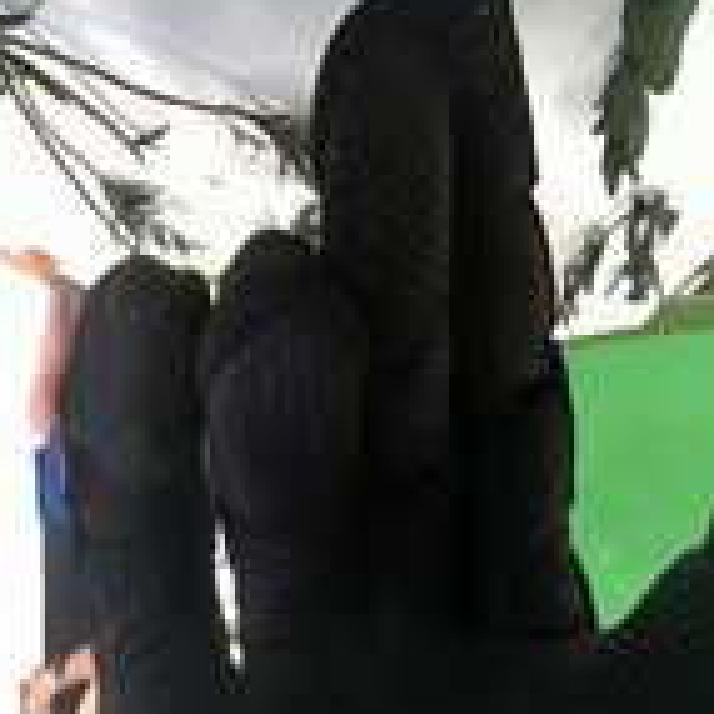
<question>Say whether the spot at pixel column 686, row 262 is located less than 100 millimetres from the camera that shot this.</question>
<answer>no</answer>
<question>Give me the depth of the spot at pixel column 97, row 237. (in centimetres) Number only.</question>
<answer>21.0</answer>
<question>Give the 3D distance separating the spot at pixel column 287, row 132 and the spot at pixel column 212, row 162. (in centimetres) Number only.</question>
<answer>2.9</answer>
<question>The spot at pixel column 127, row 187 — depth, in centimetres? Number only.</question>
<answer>18.2</answer>
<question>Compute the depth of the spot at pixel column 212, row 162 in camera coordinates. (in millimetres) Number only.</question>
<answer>174</answer>
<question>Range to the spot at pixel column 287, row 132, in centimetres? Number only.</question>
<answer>16.0</answer>
